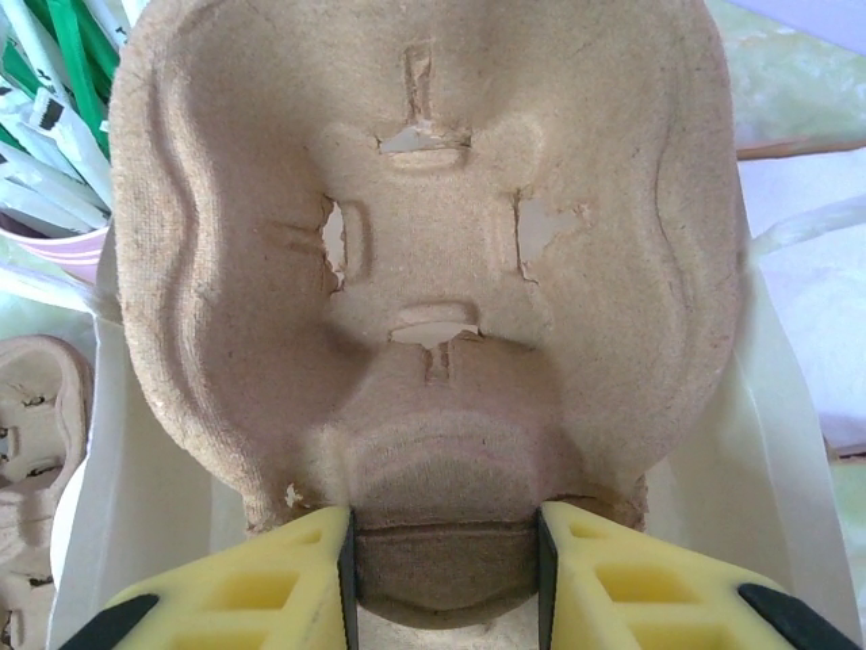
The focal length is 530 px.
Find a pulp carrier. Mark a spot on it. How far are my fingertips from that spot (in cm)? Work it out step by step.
Where the fingertips would meet: at (446, 532), depth: about 9.3 cm
Pulp carrier: at (433, 271), depth: about 11.7 cm
Ahead = object depth - fingertip depth = 11.7 - 9.3 = 2.4 cm
Right of the fingertips: about -0.2 cm
Down from the fingertips: about -4.9 cm
Total distance = sqrt(ahead^2 + right^2 + down^2) = sqrt(2.4^2 + (-0.2)^2 + (-4.9)^2) = 5.5 cm
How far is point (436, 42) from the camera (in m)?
0.097
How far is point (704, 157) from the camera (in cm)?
8.8
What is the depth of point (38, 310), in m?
0.374
